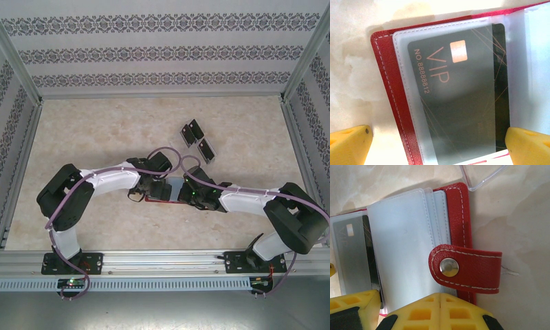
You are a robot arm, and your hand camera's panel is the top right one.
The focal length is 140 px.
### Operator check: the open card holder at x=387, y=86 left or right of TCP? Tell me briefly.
I'm going with left.

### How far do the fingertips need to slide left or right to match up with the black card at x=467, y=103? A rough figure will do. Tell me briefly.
2 centimetres right.

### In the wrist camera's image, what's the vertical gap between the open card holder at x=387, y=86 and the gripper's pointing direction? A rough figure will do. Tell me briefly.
A correction of 3 centimetres up.

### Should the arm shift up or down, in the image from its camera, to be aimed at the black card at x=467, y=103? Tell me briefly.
Up, in its own frame.

